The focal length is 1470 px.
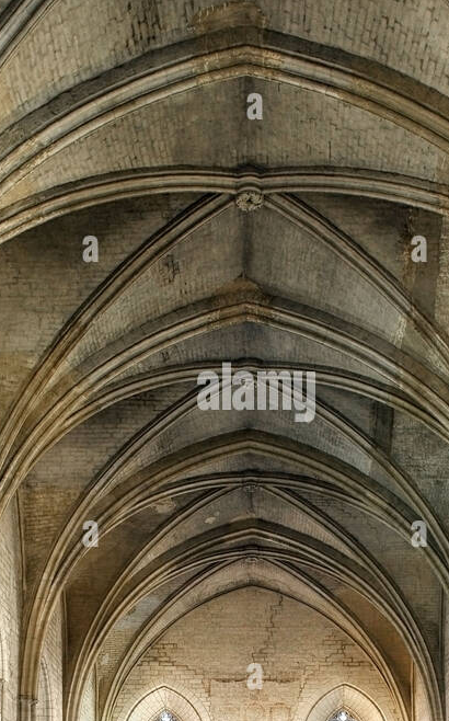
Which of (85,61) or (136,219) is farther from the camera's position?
(136,219)

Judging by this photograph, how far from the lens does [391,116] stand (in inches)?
660

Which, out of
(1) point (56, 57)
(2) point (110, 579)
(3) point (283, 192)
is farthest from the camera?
(2) point (110, 579)

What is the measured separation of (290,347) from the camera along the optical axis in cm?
2453

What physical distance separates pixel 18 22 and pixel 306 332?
349 inches

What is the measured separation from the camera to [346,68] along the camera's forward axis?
16608 mm

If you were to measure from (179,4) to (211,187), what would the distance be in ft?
11.2

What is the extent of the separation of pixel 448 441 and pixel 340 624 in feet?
51.2

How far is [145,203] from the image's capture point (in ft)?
66.7

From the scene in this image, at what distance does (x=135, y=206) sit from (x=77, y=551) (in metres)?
9.48

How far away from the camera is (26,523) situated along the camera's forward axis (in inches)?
1060

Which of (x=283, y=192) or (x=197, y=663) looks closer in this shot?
(x=283, y=192)

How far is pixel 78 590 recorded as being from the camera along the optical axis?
32.4 metres

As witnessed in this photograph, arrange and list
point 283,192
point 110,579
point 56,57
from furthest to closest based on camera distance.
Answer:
point 110,579 → point 283,192 → point 56,57

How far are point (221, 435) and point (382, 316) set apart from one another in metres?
7.71

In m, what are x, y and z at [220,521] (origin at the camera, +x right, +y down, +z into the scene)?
(-0.09, 3.69, 33.60)

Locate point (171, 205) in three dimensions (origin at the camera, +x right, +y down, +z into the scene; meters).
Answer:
(-0.73, -2.13, 20.38)

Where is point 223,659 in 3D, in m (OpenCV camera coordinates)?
(-0.02, 7.78, 37.91)

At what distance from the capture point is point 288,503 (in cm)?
3179

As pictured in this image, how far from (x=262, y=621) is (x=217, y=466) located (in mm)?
9233

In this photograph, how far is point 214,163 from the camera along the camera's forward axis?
19.2 m

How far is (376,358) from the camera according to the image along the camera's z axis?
73.0 feet
